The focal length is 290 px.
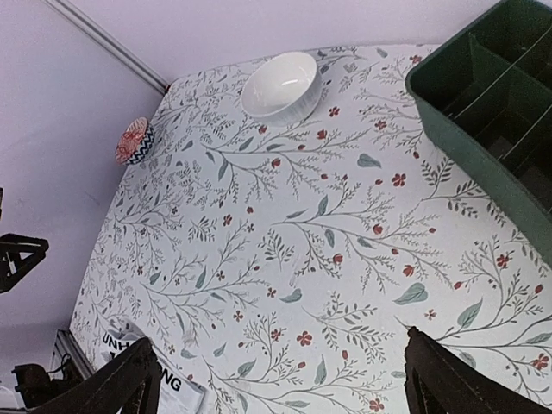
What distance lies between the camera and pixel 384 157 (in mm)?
325

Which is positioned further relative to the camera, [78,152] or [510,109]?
[78,152]

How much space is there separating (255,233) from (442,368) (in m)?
0.319

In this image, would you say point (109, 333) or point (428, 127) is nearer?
point (428, 127)

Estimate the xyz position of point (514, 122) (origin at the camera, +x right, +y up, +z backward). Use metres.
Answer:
(0.266, 0.093, -0.247)

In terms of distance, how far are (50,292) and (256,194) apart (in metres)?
0.619

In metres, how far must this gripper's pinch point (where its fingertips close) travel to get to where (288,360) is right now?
0.229

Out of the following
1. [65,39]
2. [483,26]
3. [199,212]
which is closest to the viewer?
[483,26]

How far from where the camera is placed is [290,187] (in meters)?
0.377

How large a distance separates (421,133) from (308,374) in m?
0.297

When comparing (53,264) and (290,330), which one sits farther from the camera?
(53,264)

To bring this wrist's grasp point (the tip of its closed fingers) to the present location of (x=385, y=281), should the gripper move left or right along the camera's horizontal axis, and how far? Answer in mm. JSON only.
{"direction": "right", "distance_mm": 106}

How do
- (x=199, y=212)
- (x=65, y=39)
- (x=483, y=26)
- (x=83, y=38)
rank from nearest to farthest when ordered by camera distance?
(x=483, y=26) → (x=199, y=212) → (x=65, y=39) → (x=83, y=38)

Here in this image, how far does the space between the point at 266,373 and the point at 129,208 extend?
0.447m

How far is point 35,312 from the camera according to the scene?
1.761ft

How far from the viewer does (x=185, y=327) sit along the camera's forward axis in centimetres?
37.8

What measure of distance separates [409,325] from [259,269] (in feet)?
0.612

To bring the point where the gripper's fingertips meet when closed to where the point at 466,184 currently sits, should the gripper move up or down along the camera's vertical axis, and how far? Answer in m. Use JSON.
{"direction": "up", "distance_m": 0.074}

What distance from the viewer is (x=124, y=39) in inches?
22.81

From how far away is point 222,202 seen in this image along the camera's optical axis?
430 millimetres

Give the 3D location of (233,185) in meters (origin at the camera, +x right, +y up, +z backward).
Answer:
(-0.065, 0.029, -0.431)

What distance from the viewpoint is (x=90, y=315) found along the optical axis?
1.702ft

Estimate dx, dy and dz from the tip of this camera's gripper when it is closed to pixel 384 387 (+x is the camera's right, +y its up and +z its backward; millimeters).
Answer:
(100, -121, -138)

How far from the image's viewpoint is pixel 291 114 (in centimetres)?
35.9

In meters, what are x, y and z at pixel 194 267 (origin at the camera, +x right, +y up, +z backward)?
(-0.121, -0.091, -0.411)

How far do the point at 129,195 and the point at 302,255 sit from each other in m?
0.443

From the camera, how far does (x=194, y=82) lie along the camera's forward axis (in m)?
0.638
